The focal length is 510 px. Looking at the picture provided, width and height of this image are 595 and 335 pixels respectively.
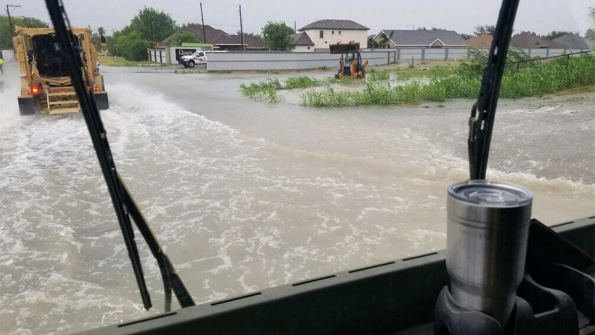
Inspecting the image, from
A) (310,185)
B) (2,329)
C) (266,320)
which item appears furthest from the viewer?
(310,185)

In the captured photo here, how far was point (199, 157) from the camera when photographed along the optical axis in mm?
8977

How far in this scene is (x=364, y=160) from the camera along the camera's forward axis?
829cm

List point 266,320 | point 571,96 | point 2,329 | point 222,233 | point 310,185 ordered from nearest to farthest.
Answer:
point 266,320 → point 2,329 → point 222,233 → point 310,185 → point 571,96

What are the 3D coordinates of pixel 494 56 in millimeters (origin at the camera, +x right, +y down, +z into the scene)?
(648, -364, 1690)

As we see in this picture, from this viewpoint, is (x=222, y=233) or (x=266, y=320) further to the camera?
(x=222, y=233)

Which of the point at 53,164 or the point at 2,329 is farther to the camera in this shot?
the point at 53,164

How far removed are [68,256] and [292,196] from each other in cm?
277

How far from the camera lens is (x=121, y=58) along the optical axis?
35.3 metres

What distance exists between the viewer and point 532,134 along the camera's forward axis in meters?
9.69

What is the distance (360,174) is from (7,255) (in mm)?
4596

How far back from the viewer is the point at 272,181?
24.0 ft

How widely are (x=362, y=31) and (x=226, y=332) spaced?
2707 cm

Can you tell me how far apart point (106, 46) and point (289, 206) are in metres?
9.78

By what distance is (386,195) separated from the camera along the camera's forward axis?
21.6ft

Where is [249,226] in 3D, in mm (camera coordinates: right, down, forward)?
(-519, 634, 5570)

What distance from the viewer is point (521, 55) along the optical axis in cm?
668

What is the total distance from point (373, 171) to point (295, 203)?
1.89 metres

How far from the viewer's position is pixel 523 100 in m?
13.8

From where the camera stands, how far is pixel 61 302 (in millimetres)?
4004

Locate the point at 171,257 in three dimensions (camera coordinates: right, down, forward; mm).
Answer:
(-1166, 832, 4766)

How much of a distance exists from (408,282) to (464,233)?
1.79 feet

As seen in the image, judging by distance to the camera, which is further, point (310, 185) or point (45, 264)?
point (310, 185)
